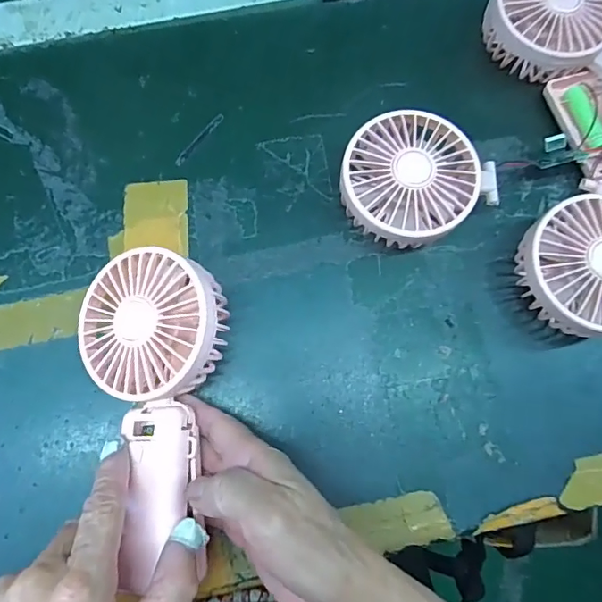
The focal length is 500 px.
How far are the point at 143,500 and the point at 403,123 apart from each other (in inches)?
10.72

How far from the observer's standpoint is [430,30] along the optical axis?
39.0cm

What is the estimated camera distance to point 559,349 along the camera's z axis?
339 mm

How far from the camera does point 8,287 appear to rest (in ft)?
1.093

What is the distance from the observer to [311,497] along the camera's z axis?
0.240 meters

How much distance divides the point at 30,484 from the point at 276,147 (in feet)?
0.906

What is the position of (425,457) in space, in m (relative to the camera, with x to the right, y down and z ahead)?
(0.078, 0.098, 0.321)

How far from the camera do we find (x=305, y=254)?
1.137 feet

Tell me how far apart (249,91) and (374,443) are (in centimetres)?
26.6

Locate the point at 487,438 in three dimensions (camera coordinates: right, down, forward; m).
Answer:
(0.118, 0.087, 0.325)

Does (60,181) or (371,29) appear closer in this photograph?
(60,181)

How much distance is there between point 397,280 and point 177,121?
0.198 m

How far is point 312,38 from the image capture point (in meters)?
0.381

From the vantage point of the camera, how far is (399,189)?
1.031 ft

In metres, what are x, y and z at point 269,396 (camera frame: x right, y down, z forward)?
(-0.021, 0.061, 0.325)

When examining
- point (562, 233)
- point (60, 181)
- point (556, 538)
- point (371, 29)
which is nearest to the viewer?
point (562, 233)

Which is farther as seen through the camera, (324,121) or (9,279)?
(324,121)

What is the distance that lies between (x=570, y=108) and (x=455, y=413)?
23.7 centimetres

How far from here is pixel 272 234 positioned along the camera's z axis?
13.73 inches

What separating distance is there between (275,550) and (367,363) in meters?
0.140

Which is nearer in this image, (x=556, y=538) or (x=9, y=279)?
(x=9, y=279)

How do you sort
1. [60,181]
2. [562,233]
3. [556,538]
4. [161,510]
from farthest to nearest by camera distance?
[556,538], [60,181], [562,233], [161,510]

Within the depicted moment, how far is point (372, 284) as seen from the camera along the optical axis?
1.129 feet
